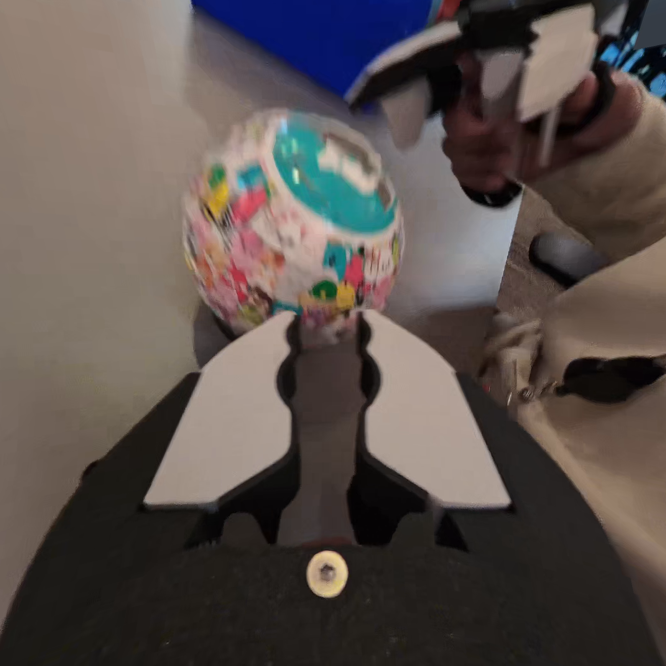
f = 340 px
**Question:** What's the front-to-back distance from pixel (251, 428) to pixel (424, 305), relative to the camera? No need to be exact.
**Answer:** Something like 25 cm.

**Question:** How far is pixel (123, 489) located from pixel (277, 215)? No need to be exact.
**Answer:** Looks like 12 cm.

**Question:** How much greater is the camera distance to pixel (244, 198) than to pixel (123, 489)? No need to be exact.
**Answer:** 8 cm behind.

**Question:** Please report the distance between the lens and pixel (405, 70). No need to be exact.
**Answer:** 21 cm or so.

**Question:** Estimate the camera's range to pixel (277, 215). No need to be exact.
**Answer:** Somewhere near 14 cm.

